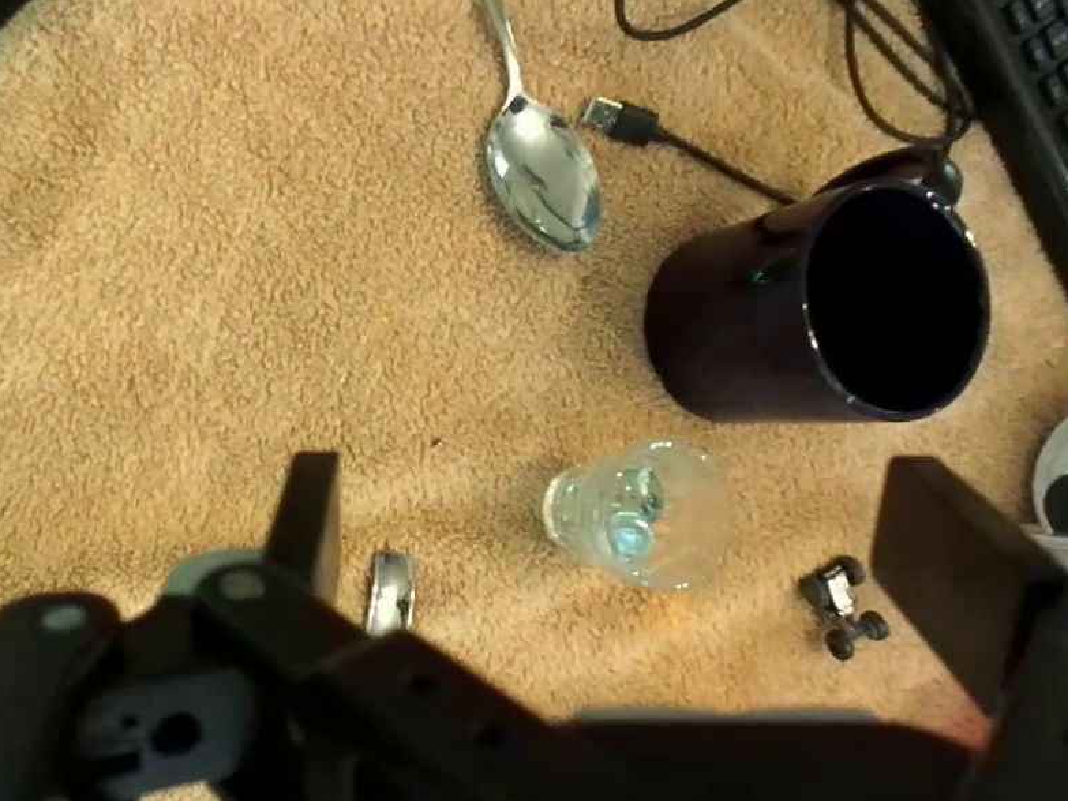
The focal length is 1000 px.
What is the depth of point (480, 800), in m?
0.077
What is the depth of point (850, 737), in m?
0.094
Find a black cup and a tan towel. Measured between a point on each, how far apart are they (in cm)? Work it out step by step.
Black cup: pixel (847, 336), depth ≈ 40.4 cm
Tan towel: pixel (162, 272), depth ≈ 34.9 cm
Gap across the image ≈ 26.3 cm
Depth gap = 40.4 - 34.9 = 5.5 cm
Straight-line distance = √(gap across the image² + depth gap²) = √(26.3² + 5.5²) = 26.9 cm
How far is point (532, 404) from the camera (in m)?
0.393
